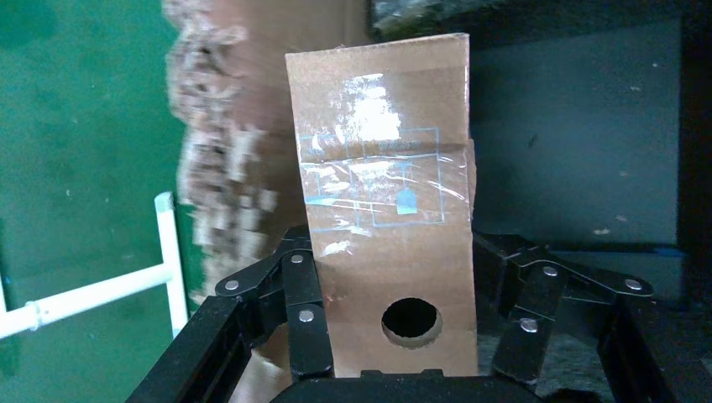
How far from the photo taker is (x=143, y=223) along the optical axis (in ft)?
2.209

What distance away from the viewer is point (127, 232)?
692 millimetres

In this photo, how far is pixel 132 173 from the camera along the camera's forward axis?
2.163 ft

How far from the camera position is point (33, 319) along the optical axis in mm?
574

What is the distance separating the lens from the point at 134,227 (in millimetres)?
684

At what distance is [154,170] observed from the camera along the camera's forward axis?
25.32 inches
